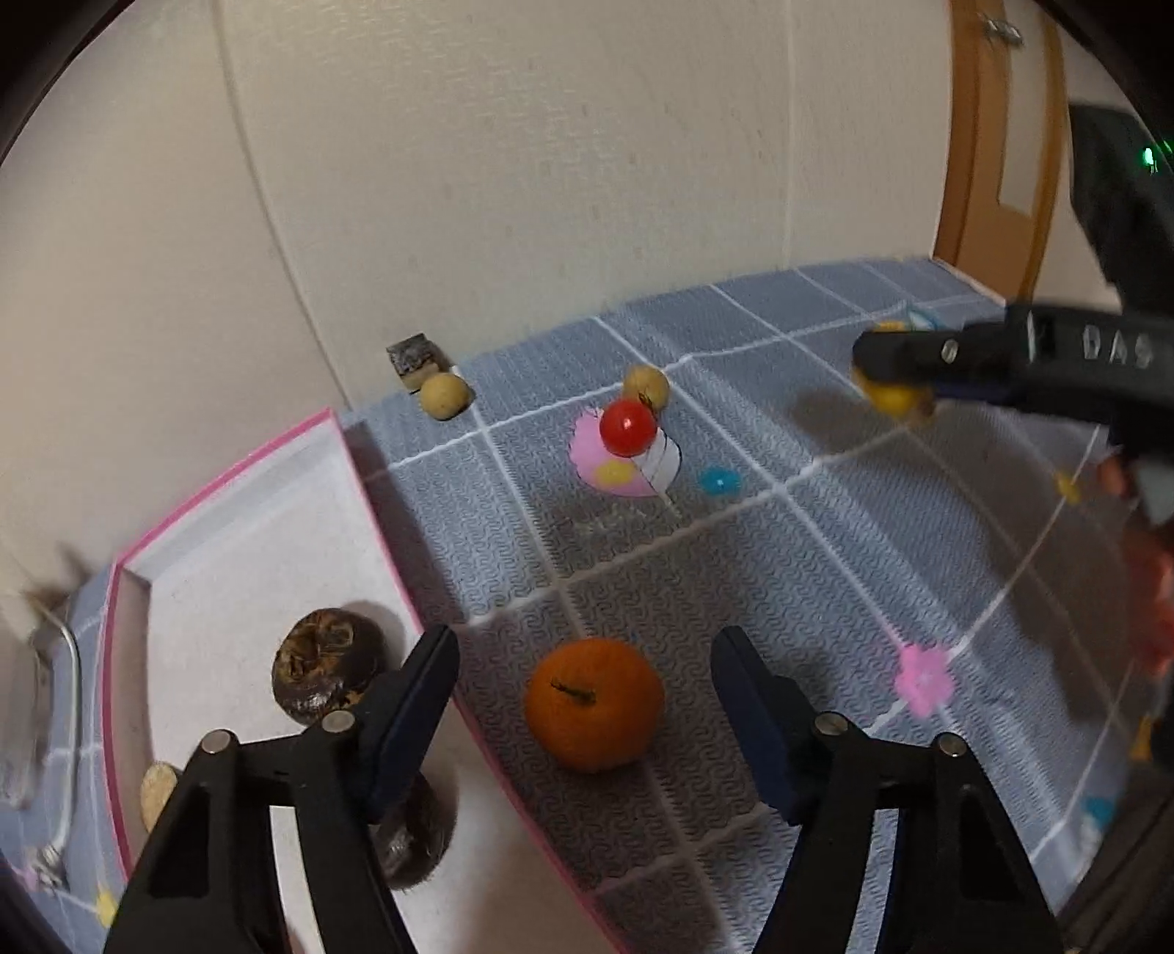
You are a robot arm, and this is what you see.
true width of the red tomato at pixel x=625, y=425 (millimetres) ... 26
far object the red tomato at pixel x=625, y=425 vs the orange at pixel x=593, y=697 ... red tomato
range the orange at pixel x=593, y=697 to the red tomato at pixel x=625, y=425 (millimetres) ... 123
